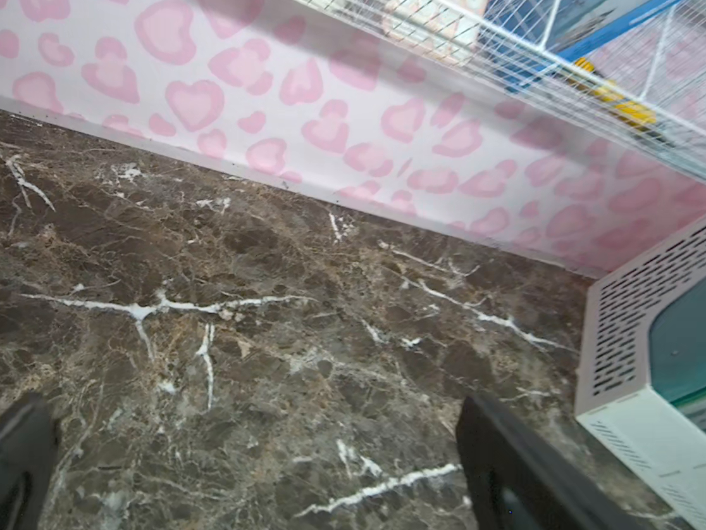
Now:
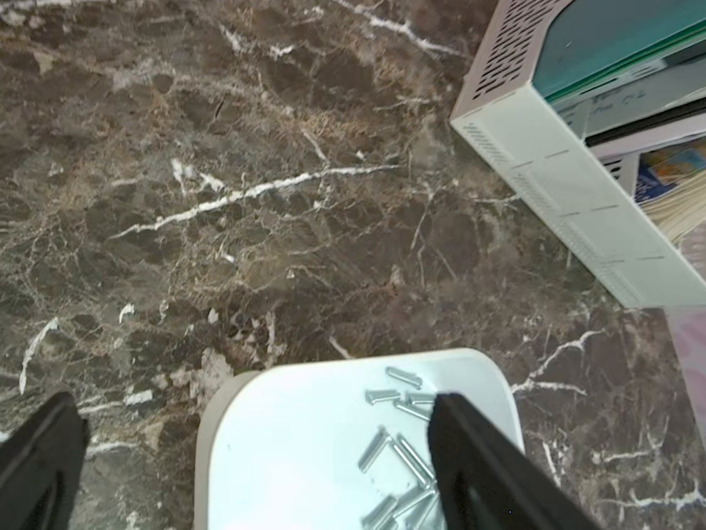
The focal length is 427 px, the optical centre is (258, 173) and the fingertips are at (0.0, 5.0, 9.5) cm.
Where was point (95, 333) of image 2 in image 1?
out of view
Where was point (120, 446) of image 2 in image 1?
out of view
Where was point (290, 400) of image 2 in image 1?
out of view
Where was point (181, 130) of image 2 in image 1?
[342, 412]
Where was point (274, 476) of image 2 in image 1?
out of view
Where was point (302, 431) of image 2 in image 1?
out of view
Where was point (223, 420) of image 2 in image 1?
out of view
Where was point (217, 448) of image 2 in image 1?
out of view
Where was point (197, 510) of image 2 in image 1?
out of view
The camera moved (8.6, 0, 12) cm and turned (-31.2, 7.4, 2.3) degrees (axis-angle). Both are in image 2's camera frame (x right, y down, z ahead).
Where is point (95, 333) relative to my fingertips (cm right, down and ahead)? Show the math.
Match in image 1: out of view, so can't triangulate
Estimated depth ≈ 27.3 cm
Right of the camera ≈ -10.4 cm
Down from the camera ≈ 9.6 cm
From the fingertips = (right, down, depth) - fingertips = (-10.4, 9.6, 27.3) - (0.0, 5.0, 9.5) = (-10.4, 4.6, 17.8) cm
Is that point where the fingertips would close? no
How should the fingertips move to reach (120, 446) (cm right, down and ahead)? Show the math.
Match in image 1: out of view, so can't triangulate
Estimated depth ≈ 26.3 cm
Right of the camera ≈ -8.5 cm
Down from the camera ≈ 15.7 cm
From the fingertips = (right, down, depth) - fingertips = (-8.5, 15.7, 26.3) - (0.0, 5.0, 9.5) = (-8.5, 10.7, 16.8) cm
Is that point where the fingertips would close? no
